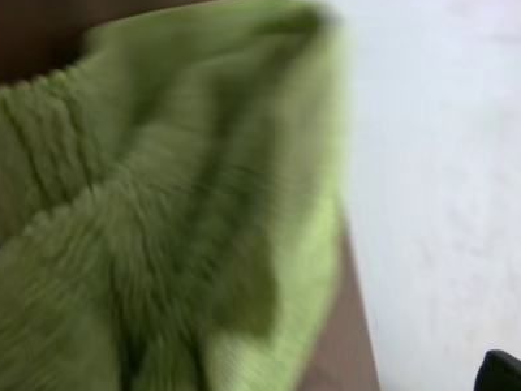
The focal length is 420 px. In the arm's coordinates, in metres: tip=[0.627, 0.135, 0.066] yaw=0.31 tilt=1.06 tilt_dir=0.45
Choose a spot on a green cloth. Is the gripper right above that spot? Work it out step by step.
Green cloth: pixel (116, 170)
Going straight down, the gripper lands at: (70, 291)
Offset right in the image ≈ 0.008 m
Offset up in the image ≈ 0.038 m
Image right, in the arm's axes = (cos(yaw), sin(yaw)) = (cos(0.31), sin(0.31)) = (0.952, 0.305)
Image up, in the arm's axes = (-sin(yaw), cos(yaw)) = (-0.305, 0.952)
Move = offset right × image right + offset up × image up = 0.008 × (0.952, 0.305) + 0.038 × (-0.305, 0.952) = (-0.004, 0.039) m
Target = tip + move = (0.627, 0.135) + (-0.004, 0.039) = (0.623, 0.174) m
Length of the move = √((-0.004)² + 0.039²) = 0.039 m
Lined up (within 0.02 m)? 0.039 ≥ 0.02, so no
